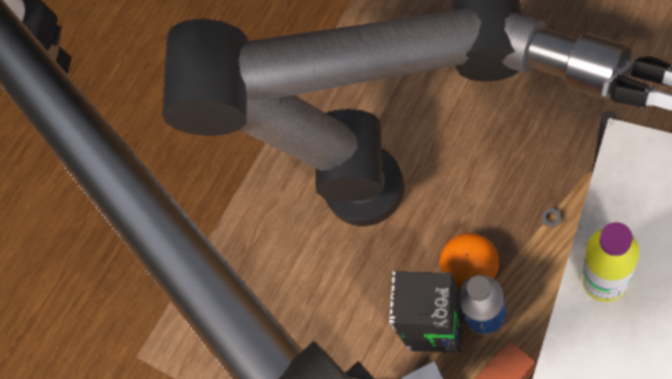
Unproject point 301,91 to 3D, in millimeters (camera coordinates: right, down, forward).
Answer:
(-41, -117, 1095)

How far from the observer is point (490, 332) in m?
1.258

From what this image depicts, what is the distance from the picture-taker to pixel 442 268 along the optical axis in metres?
1.264

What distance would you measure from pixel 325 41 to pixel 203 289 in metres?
0.534

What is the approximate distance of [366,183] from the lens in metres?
1.229

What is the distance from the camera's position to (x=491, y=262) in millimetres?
1242

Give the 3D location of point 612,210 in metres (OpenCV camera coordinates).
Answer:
(0.308, 0.023, 0.986)

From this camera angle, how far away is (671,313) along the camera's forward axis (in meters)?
0.933

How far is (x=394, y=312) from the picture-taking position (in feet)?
3.666

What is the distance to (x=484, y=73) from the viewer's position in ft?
4.006

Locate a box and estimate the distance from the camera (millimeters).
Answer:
(505, 375), 1180 millimeters

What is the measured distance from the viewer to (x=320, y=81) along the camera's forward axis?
109.3 centimetres

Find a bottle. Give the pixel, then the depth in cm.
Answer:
[483, 305], 115.2 cm
